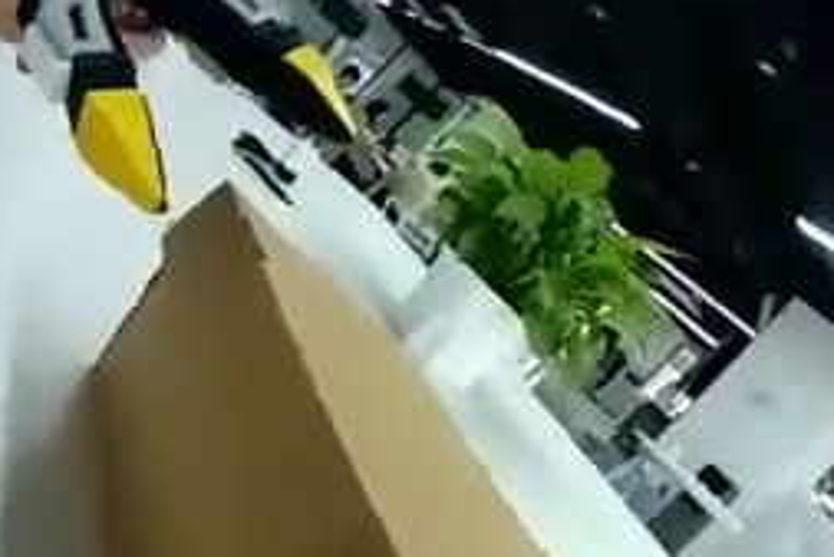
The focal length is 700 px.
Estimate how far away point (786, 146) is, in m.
3.86
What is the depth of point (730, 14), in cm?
326.9
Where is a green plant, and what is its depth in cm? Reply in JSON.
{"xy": [529, 222], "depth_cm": 78.5}
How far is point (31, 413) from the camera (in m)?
0.23
